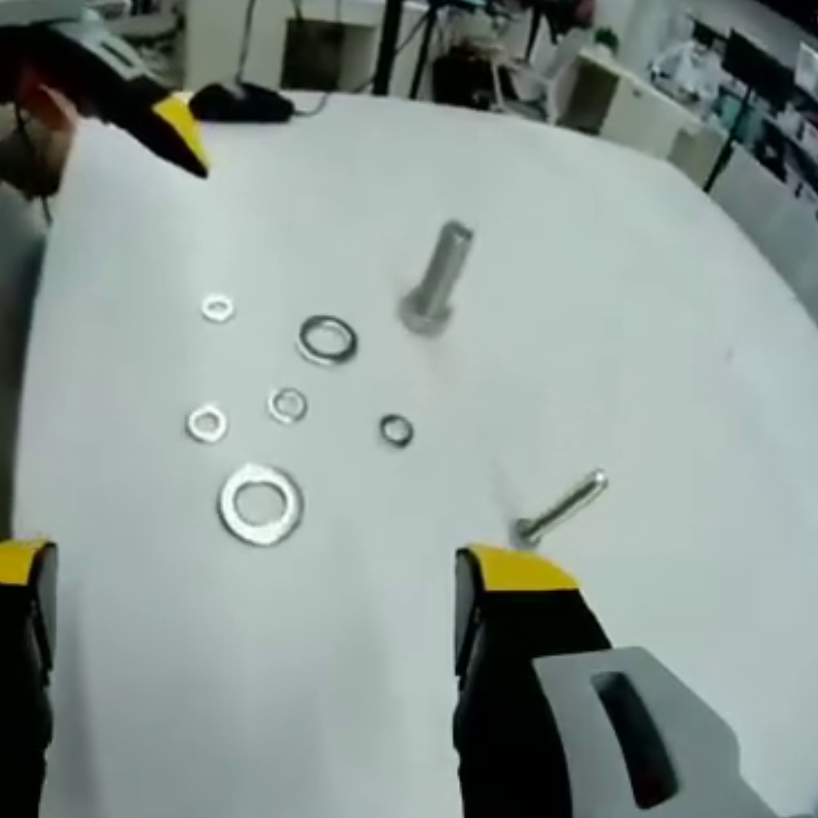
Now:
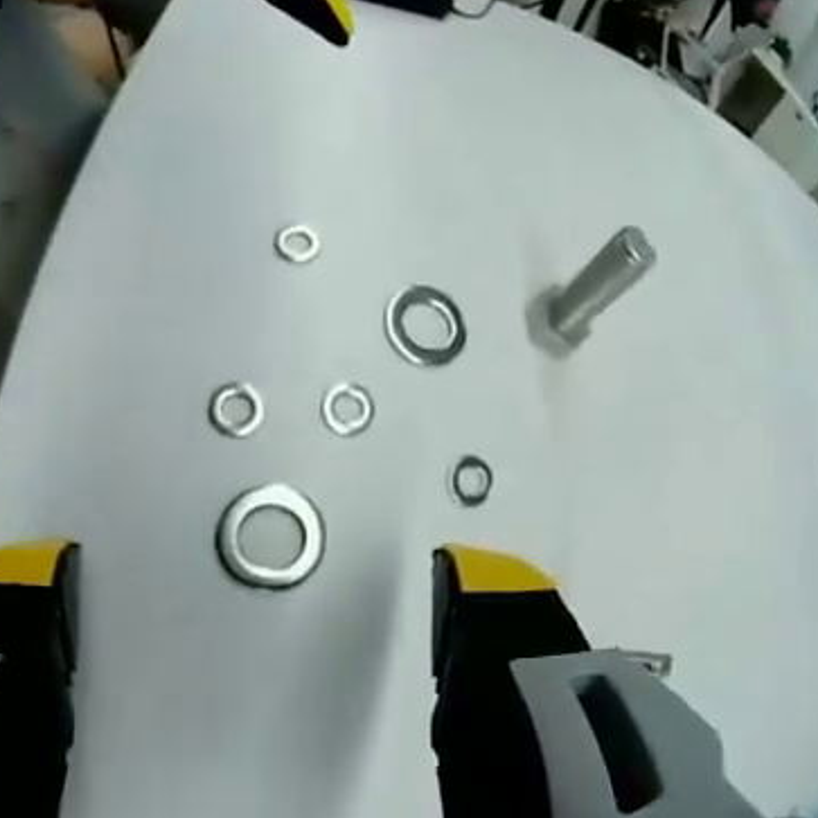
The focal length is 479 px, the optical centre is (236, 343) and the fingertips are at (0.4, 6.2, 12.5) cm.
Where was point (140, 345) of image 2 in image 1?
[120, 397]
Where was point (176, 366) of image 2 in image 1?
[148, 406]
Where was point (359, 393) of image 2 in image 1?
[292, 393]
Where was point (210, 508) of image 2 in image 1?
[206, 490]
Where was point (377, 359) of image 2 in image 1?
[297, 369]
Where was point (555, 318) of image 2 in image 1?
[422, 308]
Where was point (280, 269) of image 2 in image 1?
[208, 327]
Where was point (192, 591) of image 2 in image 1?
[196, 560]
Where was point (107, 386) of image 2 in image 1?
[102, 429]
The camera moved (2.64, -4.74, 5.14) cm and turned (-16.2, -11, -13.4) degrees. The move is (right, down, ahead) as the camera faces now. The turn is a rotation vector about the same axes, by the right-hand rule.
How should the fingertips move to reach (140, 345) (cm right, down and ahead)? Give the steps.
In image 1: (120, 397)
Lens distortion: small
Corrected for the turn = (120, 397) rotated by (16.2, 11, 13.4) degrees = (220, 244)
Parallax in y = 244 - 345 = -101 px
Pixels from centre = 244 - 343 = -99 px
Depth = (focal length * move down - pixels from centre * move ahead) / parallax = (479 * (-4.74) - (-99) * 5.14) / (-101) = (-2270.46 - (-508.86)) / (-101) = -1761.6 / (-101) = 17.4 cm
Right of the camera = (x - centre x) * depth / focal length = (140 - 236) * 17.4 / 479 = -3.5 cm
Down from the camera = (y - centre y) * depth / focal length = (345 - 343) * 17.4 / 479 = 0.1 cm
From the fingertips = (right, down, depth) - fingertips = (-3.5, 0.1, 17.4) - (0.4, 6.2, 12.5) = (-3.9, -6.1, 4.9) cm
Would the fingertips close on that exact spot? no
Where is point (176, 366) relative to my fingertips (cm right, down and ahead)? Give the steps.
In image 1: (148, 406)
Lens distortion: small
Corrected for the turn = (148, 406) rotated by (16.2, 11, 13.4) degrees = (244, 259)
Parallax in y = 259 - 366 = -107 px
Pixels from centre = 259 - 343 = -84 px
Depth = (focal length * move down - pixels from centre * move ahead) / parallax = (479 * (-4.74) - (-84) * 5.14) / (-107) = (-2270.46 - (-431.76)) / (-107) = -1838.7 / (-107) = 17.2 cm
Right of the camera = (x - centre x) * depth / focal length = (176 - 236) * 17.2 / 479 = -2.2 cm
Down from the camera = (y - centre y) * depth / focal length = (366 - 343) * 17.2 / 479 = 0.8 cm
From the fingertips = (right, down, depth) - fingertips = (-2.2, 0.8, 17.2) - (0.4, 6.2, 12.5) = (-2.6, -5.4, 4.7) cm
Would the fingertips close on that exact spot? no
